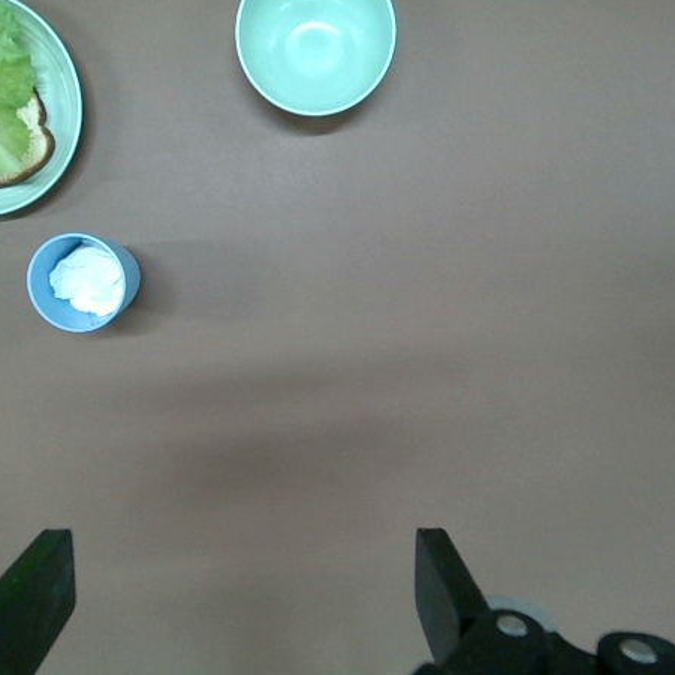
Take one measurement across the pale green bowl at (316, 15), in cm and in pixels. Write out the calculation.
Real size ~ 13.5 cm
Edges: (235, 36), (395, 36)
Size in the image = 395 - 235 = 160 px
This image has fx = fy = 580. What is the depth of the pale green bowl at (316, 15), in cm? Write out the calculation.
Distance from the camera = focal length * real size / size in the image = 580 * 13.5 / 160 = 48.9 cm
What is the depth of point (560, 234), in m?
0.559
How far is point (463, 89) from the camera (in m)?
0.538
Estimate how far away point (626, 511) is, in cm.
60.2
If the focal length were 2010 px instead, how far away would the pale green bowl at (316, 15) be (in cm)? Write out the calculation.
Distance from the camera = focal length * real size / size in the image = 2010 * 13.5 / 160 = 169.6 cm
